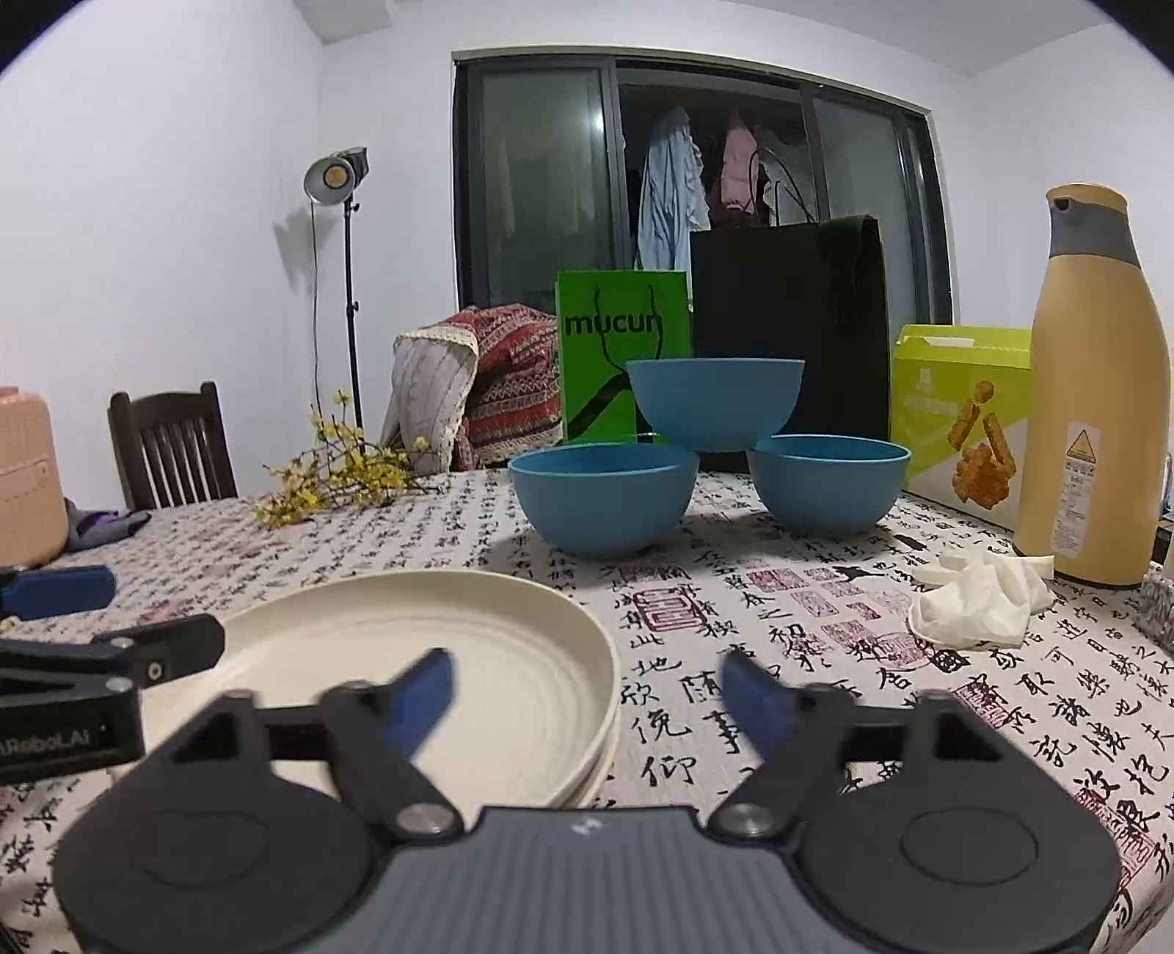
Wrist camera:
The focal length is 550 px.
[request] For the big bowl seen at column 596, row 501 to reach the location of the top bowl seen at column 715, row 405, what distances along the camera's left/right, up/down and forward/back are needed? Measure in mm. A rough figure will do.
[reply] right by 89, up by 74, forward by 21
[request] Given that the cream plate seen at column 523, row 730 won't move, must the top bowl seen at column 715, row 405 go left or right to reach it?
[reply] left
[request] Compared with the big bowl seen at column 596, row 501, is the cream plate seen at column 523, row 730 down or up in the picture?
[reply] down
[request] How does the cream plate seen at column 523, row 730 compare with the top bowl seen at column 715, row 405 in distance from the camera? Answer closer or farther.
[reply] closer
